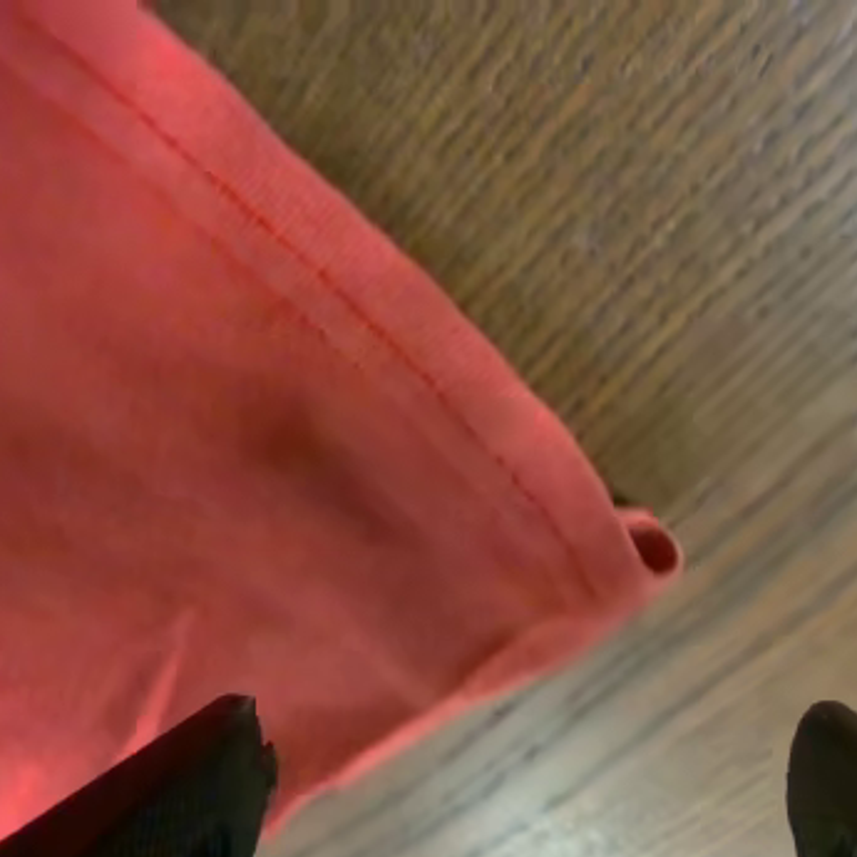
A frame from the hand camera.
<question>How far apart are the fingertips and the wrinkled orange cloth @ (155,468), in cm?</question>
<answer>The wrinkled orange cloth is 6.3 centimeters away.</answer>
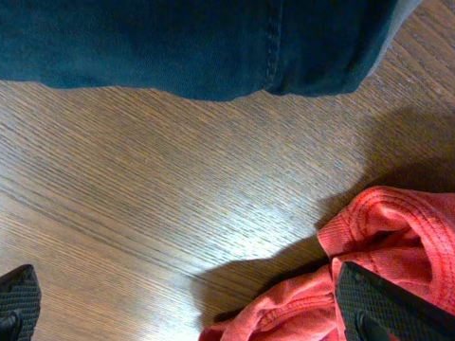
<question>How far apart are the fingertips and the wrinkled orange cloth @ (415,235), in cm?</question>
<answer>The wrinkled orange cloth is 13.3 centimeters away.</answer>
